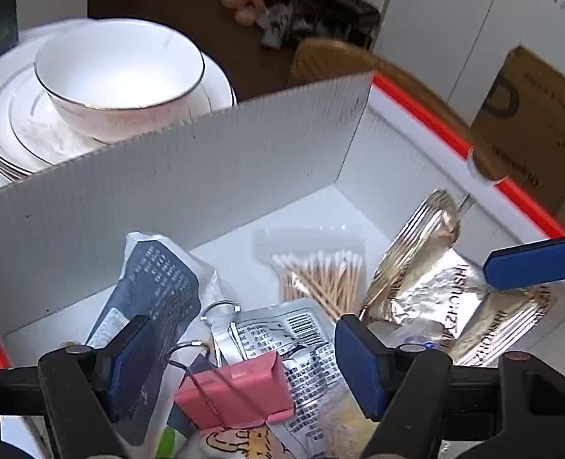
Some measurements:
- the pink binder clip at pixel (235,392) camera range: 21.2 cm.
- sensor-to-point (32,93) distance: 32.7 cm.
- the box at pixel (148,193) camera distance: 24.7 cm.
